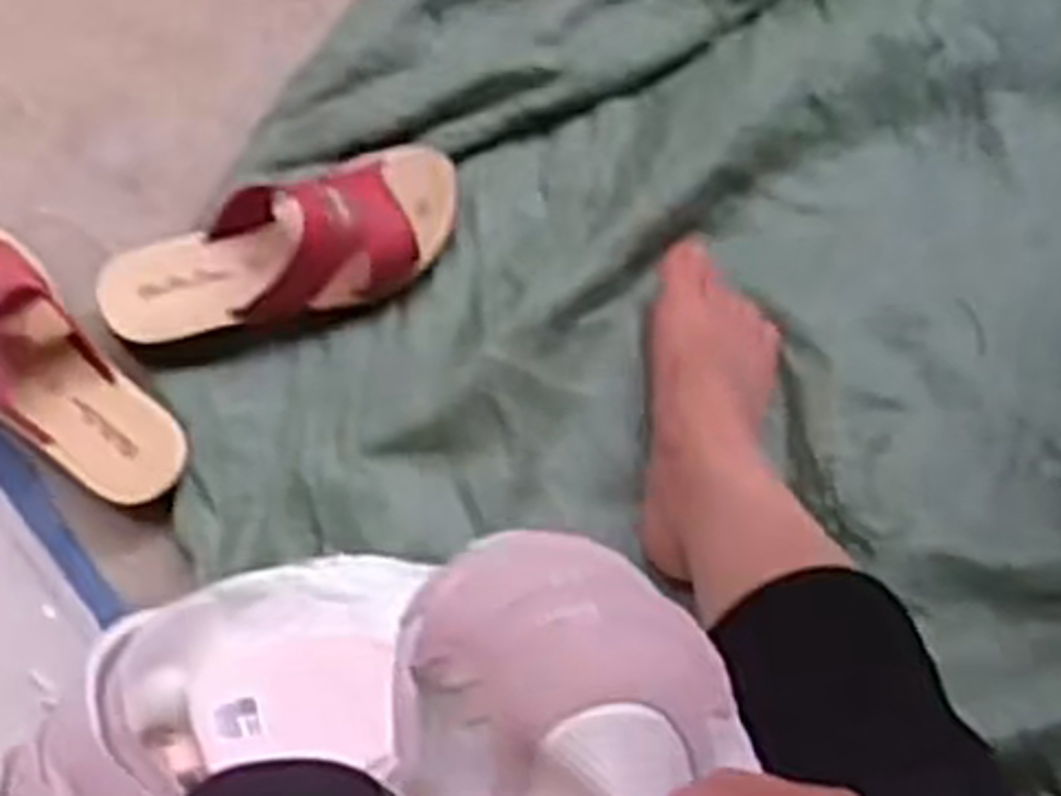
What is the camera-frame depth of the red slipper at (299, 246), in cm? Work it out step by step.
Opposite edges: (96, 303), (458, 205)
Physical size across the view ≈ 23.1 cm
Apparent size = √((458 - 96)² + (303 - 205)²) = 375 px
Focal length ≈ 1530 px
Depth = focal length · physical size / apparent size = 1530 · 23.1 / 375 = 94.2 cm
